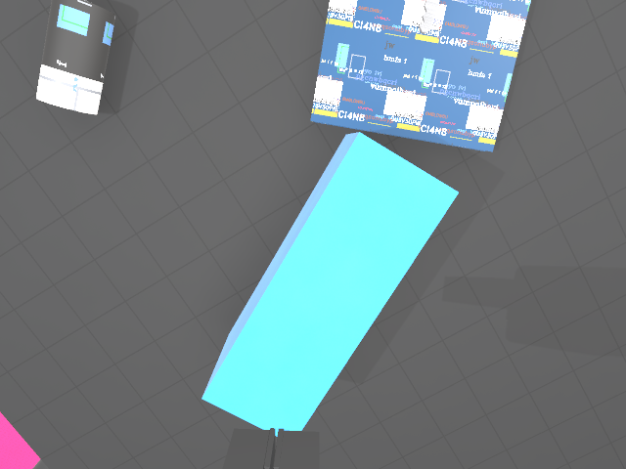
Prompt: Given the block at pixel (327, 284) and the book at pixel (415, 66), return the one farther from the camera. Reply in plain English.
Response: Measured from the camera, the farther of the block at pixel (327, 284) and the book at pixel (415, 66) is the book.

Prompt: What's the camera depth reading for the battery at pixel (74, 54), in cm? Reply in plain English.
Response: The battery at pixel (74, 54) sits 23.4cm from the camera.

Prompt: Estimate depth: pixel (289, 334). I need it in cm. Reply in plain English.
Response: From the viewpoint of this photo, pixel (289, 334) is 22.2cm away.

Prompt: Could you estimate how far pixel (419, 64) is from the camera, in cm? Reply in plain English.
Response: From the lens, pixel (419, 64) is about 25.5cm away.

